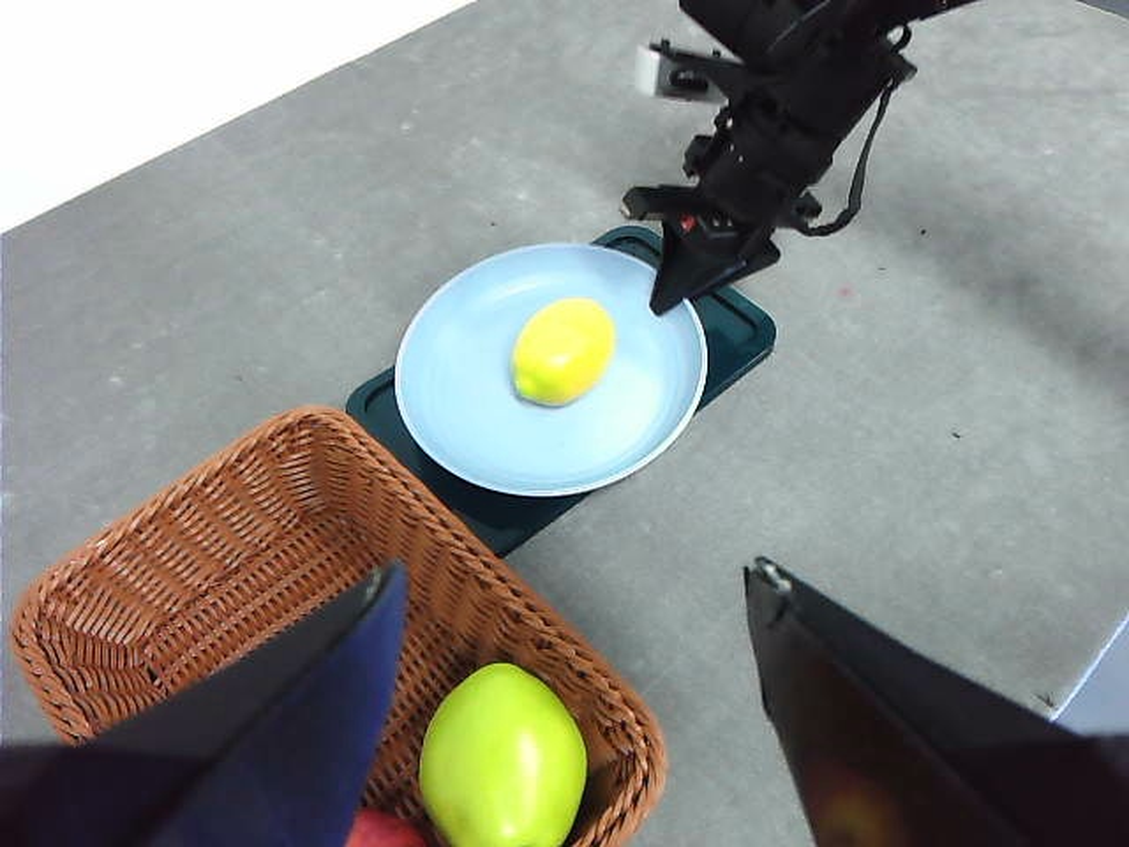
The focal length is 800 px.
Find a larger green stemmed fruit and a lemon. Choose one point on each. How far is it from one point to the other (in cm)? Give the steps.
Larger green stemmed fruit: pixel (503, 763), depth: about 32.5 cm
Lemon: pixel (567, 344), depth: about 49.1 cm
Offset across the image: about 18.7 cm
Depth offset = 49.1 - 32.5 = 16.6 cm
Total distance = sqrt(offset across the image^2 + depth offset^2) = sqrt(18.7^2 + 16.6^2) = 25.0 cm
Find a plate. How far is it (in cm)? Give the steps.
Location: (512, 445)
Opposite edges: (396, 370), (704, 370)
Size in pixels = 704 - 396 = 308 px
Physical size: about 20.1 cm
Distance = focal length * physical size / size in pixels = 800 * 20.1 / 308 = 52.2 cm
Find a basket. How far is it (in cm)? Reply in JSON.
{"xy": [284, 519], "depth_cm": 48.0}
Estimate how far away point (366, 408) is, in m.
0.539
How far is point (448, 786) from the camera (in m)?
0.328
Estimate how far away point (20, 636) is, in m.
0.391
